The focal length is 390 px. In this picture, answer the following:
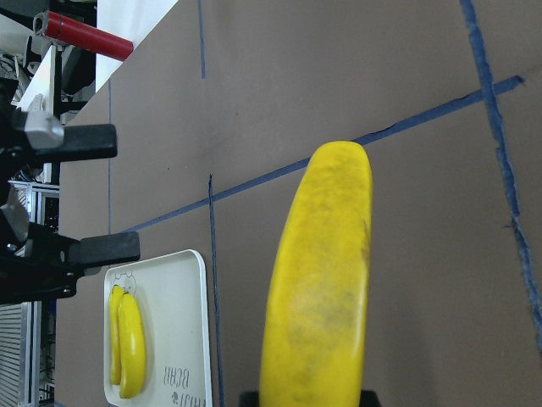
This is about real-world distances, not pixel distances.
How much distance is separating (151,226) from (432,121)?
0.551 metres

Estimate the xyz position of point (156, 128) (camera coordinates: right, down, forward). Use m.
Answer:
(-0.224, -0.142, 0.756)

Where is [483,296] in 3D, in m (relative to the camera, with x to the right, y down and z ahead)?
(0.168, 0.075, 0.311)

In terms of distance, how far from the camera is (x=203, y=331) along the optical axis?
0.570 meters

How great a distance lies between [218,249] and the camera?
577mm

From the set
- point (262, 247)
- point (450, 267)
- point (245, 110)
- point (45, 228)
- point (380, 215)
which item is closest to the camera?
point (45, 228)

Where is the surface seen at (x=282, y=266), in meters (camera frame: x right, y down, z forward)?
(0.004, 0.023, 0.137)

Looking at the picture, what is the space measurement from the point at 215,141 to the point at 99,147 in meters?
0.388

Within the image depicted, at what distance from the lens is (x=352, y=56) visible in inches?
16.74

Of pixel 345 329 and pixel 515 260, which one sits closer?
pixel 345 329

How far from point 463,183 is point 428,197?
0.106 feet

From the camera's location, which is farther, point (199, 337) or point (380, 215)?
point (199, 337)

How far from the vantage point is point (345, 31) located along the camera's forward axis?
435 mm

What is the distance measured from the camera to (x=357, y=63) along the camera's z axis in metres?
0.419

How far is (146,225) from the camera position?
2.470ft

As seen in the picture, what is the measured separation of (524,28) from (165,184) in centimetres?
57.5

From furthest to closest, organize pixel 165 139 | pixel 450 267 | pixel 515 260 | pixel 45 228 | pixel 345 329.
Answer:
pixel 165 139 > pixel 450 267 > pixel 515 260 > pixel 45 228 > pixel 345 329

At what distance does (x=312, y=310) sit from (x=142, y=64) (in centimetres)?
82.6

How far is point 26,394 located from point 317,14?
167.3 cm

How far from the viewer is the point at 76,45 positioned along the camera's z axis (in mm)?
1060

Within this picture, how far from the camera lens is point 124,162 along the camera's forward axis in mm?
861

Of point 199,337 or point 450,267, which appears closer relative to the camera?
point 450,267

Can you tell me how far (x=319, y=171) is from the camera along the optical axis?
6.37 inches
